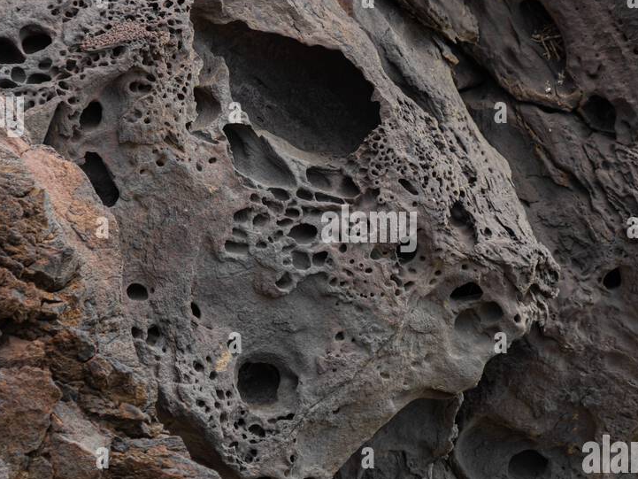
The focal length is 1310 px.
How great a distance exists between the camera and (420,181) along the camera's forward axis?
19.3ft

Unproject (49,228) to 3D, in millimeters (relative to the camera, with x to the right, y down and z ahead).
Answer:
(-914, -35, 4489)

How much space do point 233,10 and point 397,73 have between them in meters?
1.06

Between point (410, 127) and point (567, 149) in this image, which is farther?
point (567, 149)

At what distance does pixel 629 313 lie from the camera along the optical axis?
7279 millimetres

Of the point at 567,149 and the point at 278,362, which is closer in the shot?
the point at 278,362

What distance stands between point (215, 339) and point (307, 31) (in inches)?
57.2

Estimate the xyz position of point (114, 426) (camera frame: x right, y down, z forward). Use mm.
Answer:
(-718, 656, 4630)

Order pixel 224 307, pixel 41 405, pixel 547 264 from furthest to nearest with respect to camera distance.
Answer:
pixel 547 264 → pixel 224 307 → pixel 41 405

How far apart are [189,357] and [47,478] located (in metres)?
1.07

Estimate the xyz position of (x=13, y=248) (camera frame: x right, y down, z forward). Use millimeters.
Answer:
(-1020, 30, 4433)

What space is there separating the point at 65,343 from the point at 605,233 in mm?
3609

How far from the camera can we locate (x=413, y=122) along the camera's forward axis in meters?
6.06

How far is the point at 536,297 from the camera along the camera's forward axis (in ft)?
21.1

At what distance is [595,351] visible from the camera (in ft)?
23.8

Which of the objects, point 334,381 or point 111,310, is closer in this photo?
point 111,310

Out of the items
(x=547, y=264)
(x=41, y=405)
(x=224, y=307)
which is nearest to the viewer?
(x=41, y=405)

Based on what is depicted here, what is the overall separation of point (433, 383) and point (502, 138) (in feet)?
5.98

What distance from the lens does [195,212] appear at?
5379 millimetres

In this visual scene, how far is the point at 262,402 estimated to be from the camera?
18.6ft

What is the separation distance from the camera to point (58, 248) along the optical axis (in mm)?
4487

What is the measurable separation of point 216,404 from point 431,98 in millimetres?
1995

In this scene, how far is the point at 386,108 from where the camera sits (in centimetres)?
593
